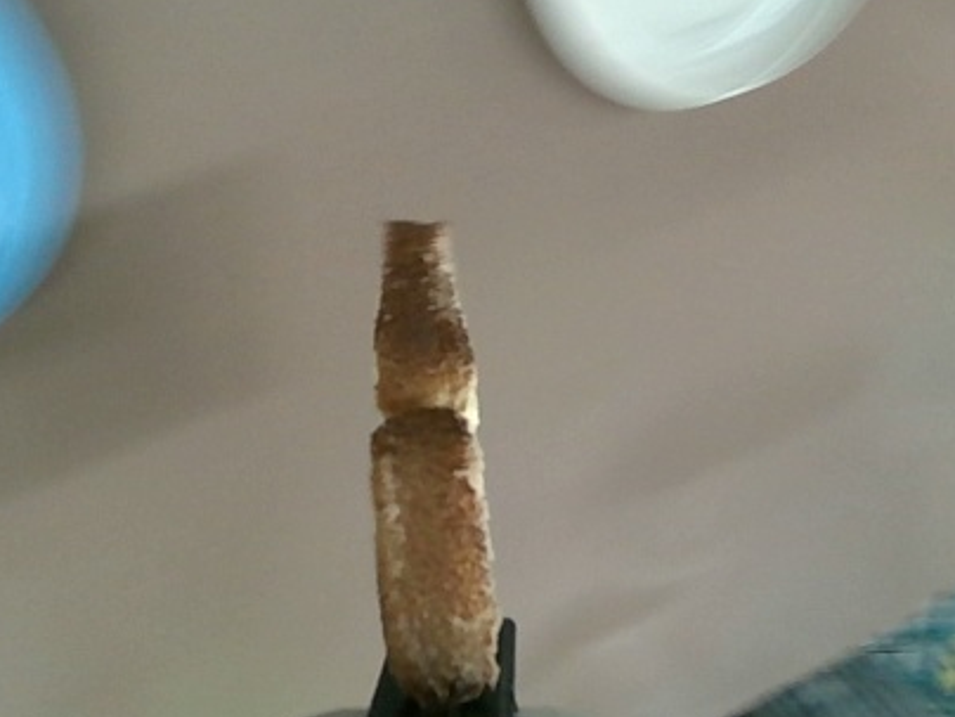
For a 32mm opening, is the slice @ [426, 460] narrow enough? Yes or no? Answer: Yes
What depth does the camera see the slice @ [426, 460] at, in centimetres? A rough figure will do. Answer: ~14cm
